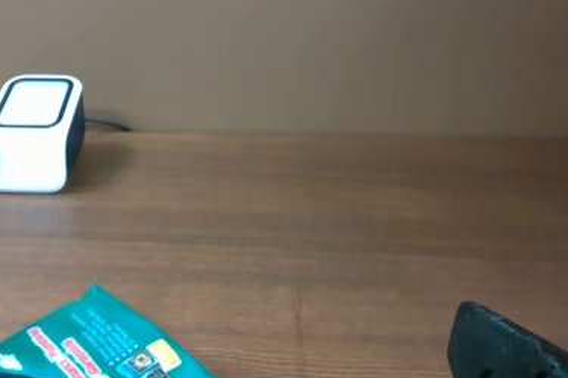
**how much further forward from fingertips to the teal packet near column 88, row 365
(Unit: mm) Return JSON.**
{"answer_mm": 132}

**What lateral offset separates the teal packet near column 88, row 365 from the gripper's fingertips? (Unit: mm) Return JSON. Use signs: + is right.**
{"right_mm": -73}

